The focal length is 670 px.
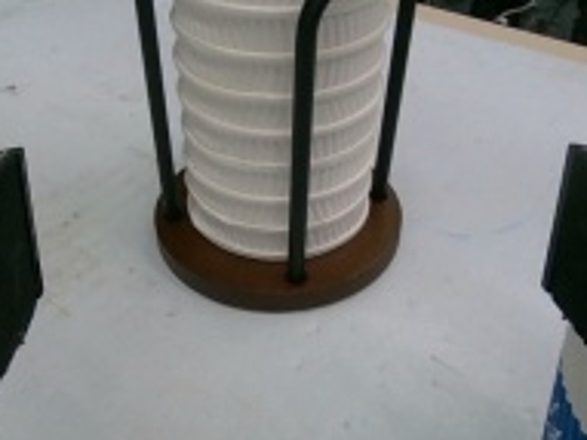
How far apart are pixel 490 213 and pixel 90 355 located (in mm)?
184

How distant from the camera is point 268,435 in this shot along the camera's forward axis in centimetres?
21.5

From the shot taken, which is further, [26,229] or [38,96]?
[38,96]

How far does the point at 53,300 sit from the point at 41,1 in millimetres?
346

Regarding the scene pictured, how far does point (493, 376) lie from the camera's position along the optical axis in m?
0.24

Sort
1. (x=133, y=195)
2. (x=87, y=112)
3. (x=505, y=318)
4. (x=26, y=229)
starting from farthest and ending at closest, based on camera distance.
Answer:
(x=87, y=112)
(x=133, y=195)
(x=505, y=318)
(x=26, y=229)

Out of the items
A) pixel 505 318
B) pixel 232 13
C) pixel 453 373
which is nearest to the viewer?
pixel 232 13

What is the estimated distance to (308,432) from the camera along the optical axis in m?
0.22

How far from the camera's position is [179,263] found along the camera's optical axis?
0.26 metres

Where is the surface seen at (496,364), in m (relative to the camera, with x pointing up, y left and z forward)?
(-0.051, -0.071, 0.241)

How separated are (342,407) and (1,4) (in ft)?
1.47

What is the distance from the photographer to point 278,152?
23.4 cm

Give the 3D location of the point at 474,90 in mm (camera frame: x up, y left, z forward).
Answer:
(76, -106, 402)

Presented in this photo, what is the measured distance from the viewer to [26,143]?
1.150 ft

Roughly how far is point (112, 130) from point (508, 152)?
210mm

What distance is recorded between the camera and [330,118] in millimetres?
231

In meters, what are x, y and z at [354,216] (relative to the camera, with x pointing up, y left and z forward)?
(0.001, -0.024, 0.271)

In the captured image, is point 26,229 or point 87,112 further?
point 87,112

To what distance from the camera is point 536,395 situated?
230 mm

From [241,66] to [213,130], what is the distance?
0.03 metres

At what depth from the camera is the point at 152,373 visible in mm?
233

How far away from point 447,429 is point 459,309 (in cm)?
5.5

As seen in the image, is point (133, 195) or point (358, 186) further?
point (133, 195)
